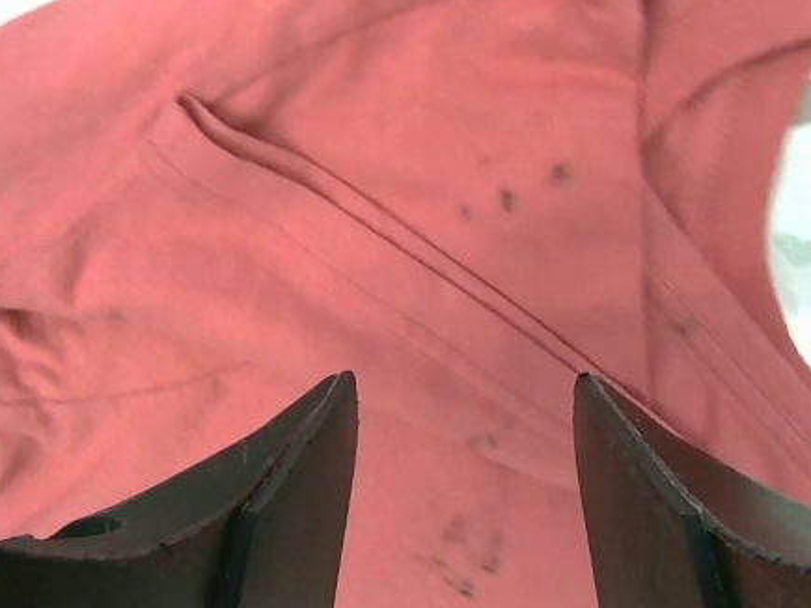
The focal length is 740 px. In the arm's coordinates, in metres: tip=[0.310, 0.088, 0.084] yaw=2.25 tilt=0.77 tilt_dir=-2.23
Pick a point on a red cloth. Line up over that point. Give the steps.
Red cloth: at (431, 125)
Where the gripper would land: (512, 343)
Offset right in the picture ≈ -0.022 m
Offset up in the picture ≈ 0.060 m
Picture right, in the arm's axes = (cos(yaw), sin(yaw)) = (cos(2.25), sin(2.25)) = (-0.628, 0.778)
Picture up, in the arm's axes = (-sin(yaw), cos(yaw)) = (-0.778, -0.628)
Move = offset right × picture right + offset up × picture up = -0.022 × (-0.628, 0.778) + 0.060 × (-0.778, -0.628) = (-0.033, -0.055) m
Goal = tip + move = (0.310, 0.088) + (-0.033, -0.055) = (0.277, 0.033) m
Distance to move = √((-0.033)² + (-0.055)²) = 0.064 m
Lined up before the move (within 0.02 m)? 0.064 ≥ 0.02, so no
